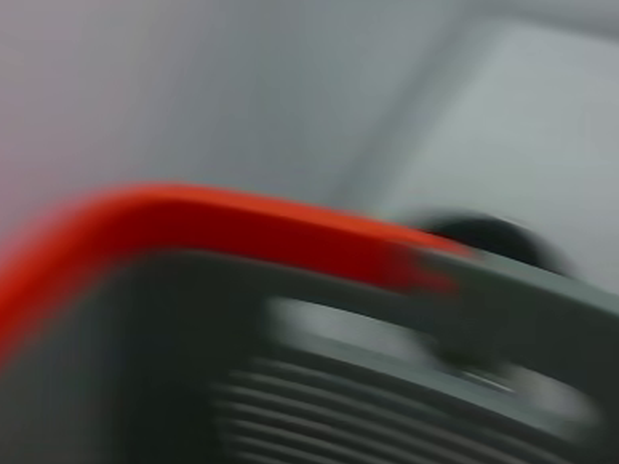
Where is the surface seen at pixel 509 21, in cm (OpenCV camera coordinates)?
(16.9, -17.8, 81.6)

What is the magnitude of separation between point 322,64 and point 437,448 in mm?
215

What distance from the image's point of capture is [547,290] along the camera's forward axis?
32.0cm

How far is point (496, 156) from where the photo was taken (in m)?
0.70

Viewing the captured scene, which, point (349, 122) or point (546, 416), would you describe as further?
point (349, 122)

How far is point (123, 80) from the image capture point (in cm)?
36.7

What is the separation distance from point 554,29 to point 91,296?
61.1cm

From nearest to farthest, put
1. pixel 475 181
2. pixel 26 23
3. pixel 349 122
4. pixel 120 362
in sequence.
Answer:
pixel 26 23
pixel 120 362
pixel 349 122
pixel 475 181

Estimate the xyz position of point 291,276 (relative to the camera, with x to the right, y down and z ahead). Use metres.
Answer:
(-0.007, 0.016, 0.365)

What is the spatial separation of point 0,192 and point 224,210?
0.08 meters

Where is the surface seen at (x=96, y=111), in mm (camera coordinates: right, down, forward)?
(-78, -45, 358)

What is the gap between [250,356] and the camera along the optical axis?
39.4 centimetres

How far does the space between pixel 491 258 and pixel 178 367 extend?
0.14m

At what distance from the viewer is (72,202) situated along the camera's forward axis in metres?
0.36

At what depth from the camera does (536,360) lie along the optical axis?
1.110 ft

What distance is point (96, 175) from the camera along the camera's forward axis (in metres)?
0.37

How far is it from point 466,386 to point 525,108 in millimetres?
427

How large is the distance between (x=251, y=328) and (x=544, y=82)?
475mm

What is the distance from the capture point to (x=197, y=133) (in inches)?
16.55

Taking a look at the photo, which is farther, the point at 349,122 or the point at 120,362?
the point at 349,122

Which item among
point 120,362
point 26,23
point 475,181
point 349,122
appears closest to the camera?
point 26,23

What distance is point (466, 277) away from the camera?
333 mm

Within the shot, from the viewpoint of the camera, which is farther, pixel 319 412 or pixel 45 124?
pixel 319 412
